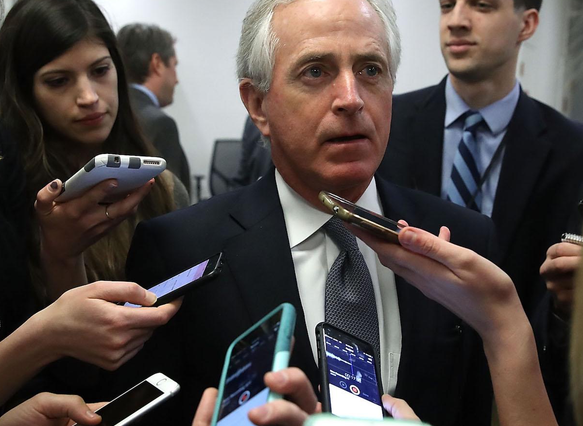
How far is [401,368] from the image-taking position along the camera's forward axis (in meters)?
1.65

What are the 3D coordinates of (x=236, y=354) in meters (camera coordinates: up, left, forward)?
(-0.20, 0.08, 1.12)

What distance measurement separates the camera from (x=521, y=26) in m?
3.59

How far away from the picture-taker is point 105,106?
102 inches

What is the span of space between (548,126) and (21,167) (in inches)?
79.3

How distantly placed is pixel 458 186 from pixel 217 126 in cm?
575

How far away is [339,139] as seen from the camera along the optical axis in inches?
70.3

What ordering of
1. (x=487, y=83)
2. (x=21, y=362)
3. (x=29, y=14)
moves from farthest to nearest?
(x=487, y=83) > (x=29, y=14) > (x=21, y=362)

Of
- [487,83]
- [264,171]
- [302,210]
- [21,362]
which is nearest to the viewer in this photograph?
[21,362]

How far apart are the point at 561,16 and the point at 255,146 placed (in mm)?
5550

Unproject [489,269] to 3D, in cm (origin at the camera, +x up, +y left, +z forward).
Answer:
(-10, -35, 136)

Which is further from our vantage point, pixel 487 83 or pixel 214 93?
pixel 214 93

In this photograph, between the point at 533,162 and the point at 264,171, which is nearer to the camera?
the point at 533,162

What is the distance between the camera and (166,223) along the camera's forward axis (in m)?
1.82

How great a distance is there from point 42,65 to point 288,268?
4.31 ft

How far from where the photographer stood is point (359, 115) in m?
1.78

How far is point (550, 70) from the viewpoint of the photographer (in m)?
9.23

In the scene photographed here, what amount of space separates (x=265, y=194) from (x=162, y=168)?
267mm

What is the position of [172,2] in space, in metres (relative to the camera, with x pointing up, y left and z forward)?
(2.26, 1.27, 8.39)

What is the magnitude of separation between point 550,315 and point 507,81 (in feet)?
5.06

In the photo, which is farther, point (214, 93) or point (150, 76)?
point (214, 93)

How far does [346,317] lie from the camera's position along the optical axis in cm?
165

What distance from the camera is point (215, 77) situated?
8.42 meters
